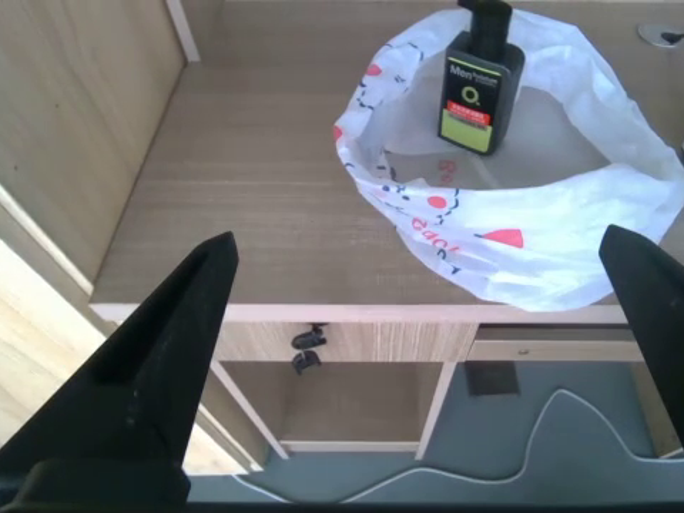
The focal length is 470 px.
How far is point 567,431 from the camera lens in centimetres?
96.6

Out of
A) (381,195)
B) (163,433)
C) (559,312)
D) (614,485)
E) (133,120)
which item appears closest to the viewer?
(163,433)

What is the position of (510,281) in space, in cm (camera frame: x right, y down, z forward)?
(11.7, 1.8, 31.5)

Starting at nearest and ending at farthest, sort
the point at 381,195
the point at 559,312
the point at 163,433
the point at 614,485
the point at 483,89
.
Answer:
the point at 163,433 < the point at 381,195 < the point at 559,312 < the point at 483,89 < the point at 614,485

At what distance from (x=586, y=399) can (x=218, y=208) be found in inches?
36.89

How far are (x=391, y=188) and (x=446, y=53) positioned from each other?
0.183 m

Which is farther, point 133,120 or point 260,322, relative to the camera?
point 133,120

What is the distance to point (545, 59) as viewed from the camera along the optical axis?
0.464 metres

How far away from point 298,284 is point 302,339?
0.057 m

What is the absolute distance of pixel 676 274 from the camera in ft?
0.310

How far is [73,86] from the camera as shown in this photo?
37.1 cm

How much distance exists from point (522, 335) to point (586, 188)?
0.214 m

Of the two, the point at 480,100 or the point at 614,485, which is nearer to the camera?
the point at 480,100

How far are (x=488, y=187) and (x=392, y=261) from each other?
4.88 inches

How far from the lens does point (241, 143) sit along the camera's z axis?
19.17 inches

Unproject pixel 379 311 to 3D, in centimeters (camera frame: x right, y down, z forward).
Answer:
(3.1, 4.5, 37.5)

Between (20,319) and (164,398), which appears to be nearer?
(164,398)

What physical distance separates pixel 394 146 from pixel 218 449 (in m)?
0.558

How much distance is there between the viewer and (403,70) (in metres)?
0.382

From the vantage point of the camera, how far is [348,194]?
0.441m

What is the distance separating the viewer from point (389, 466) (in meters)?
0.949

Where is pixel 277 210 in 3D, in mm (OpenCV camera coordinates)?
(-58, -41, 432)

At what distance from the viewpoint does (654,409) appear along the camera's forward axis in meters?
0.945
